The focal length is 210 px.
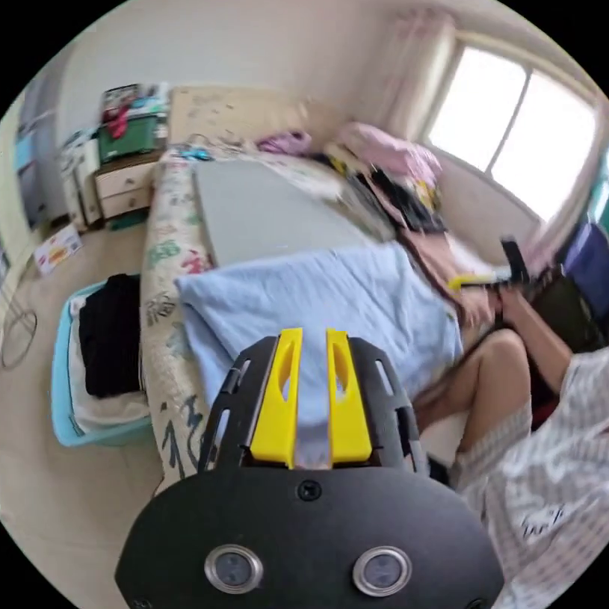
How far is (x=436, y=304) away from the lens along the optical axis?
53.8 centimetres

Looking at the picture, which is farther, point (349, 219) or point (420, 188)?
point (420, 188)

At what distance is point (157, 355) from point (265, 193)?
815mm

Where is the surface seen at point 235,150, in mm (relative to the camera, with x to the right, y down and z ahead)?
(-610, -1341, 1500)

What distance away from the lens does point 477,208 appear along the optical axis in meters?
1.36

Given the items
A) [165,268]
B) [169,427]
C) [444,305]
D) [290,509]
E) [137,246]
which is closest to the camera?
[290,509]

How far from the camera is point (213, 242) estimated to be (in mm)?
521

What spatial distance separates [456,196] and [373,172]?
127.1 cm

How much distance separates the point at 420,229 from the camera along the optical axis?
2.542 ft

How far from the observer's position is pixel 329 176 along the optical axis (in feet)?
4.93

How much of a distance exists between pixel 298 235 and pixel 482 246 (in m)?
1.77

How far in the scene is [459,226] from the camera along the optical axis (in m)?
1.53

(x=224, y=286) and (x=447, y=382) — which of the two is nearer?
(x=224, y=286)

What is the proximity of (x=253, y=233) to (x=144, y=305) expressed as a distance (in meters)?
0.35

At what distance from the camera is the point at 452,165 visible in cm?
144.0

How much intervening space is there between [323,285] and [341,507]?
1.249ft

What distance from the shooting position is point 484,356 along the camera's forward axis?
1.458 feet

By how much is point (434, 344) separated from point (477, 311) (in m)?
0.36

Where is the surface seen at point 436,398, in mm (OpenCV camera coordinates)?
(446, 312, 576)

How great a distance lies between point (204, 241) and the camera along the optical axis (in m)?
0.54

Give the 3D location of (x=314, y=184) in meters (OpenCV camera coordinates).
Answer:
(0.058, -0.751, 1.197)

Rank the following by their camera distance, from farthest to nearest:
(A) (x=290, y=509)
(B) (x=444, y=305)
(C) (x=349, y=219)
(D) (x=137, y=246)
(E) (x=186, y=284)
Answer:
(D) (x=137, y=246)
(C) (x=349, y=219)
(B) (x=444, y=305)
(E) (x=186, y=284)
(A) (x=290, y=509)

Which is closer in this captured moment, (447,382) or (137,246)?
(447,382)
